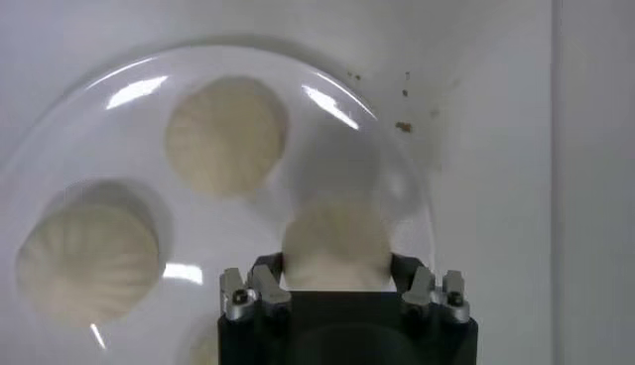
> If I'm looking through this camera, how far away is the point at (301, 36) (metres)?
Roughly 0.276 m.
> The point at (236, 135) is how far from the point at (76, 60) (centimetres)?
Roughly 13.5 cm.
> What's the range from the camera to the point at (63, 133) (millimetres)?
Roughly 235 mm.
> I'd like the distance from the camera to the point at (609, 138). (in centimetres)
Roughly 31.3 cm.
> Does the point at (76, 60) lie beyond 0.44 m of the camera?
Nope.
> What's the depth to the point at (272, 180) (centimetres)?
Roughly 27.0 cm.
